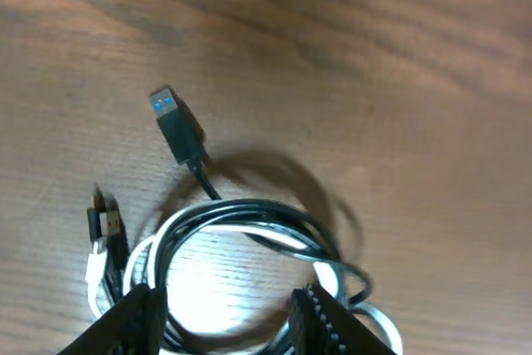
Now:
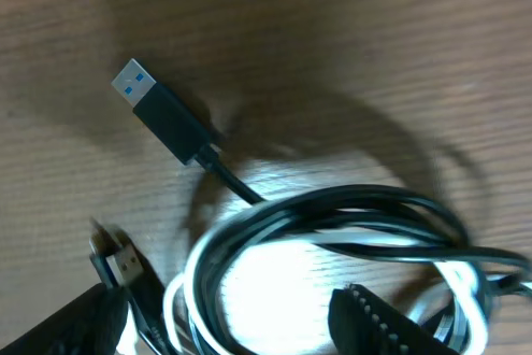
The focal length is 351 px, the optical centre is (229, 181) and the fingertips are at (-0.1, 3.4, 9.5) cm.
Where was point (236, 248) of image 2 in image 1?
[196, 225]
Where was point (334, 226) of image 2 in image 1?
[263, 224]
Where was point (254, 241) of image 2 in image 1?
[209, 222]
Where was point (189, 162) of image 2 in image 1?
[181, 164]
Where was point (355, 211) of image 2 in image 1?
[276, 222]
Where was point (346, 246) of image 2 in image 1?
[265, 239]
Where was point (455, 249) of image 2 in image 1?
[328, 255]
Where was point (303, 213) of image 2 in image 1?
[247, 211]
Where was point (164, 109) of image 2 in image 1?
[177, 125]
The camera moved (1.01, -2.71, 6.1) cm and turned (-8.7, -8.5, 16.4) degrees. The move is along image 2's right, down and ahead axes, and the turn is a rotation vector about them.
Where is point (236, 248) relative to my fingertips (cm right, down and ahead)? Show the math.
Same point in image 1: (196, 225)
Lens distortion: small
Without the rotation = (196, 225) rotated by (8.7, 8.5, -16.4) degrees = (254, 172)
Disparity in y = 172 − 248 = -76 px
Pixels from centre = 172 − 181 = -9 px
Depth = (focal length × move down − pixels from centre × move ahead) ÷ disparity = (351 × (-2.71) − (-9) × 6.1) ÷ (-76) = (-951.21 − (-54.9)) ÷ (-76) = -896.31 ÷ (-76) = 11.8 cm
Right of the camera = (x − centre x) × depth ÷ focal length = (236 − 229) × 11.8 ÷ 351 = 0.2 cm
Down from the camera = (y − centre y) × depth ÷ focal length = (248 − 181) × 11.8 ÷ 351 = 2.3 cm
From the fingertips = (right, down, depth) − fingertips = (0.2, 2.3, 11.8) − (-0.1, 3.4, 9.5) = (0.3, -1.1, 2.3) cm
Between the fingers? no
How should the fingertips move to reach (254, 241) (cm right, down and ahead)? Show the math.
Same point in image 1: (209, 222)
Lens distortion: small
Without the rotation = (209, 222) rotated by (8.7, 8.5, -16.4) degrees = (265, 166)
Disparity in y = 166 − 241 = -75 px
Pixels from centre = 166 − 181 = -15 px
Depth = (focal length × move down − pixels from centre × move ahead) ÷ disparity = (351 × (-2.71) − (-15) × 6.1) ÷ (-75) = (-951.21 − (-91.5)) ÷ (-75) = -859.71 ÷ (-75) = 11.5 cm
Right of the camera = (x − centre x) × depth ÷ focal length = (254 − 229) × 11.5 ÷ 351 = 0.8 cm
Down from the camera = (y − centre y) × depth ÷ focal length = (241 − 181) × 11.5 ÷ 351 = 2.0 cm
From the fingertips = (right, down, depth) − fingertips = (0.8, 2.0, 11.5) − (-0.1, 3.4, 9.5) = (0.9, -1.4, 2.0) cm
Between the fingers? no
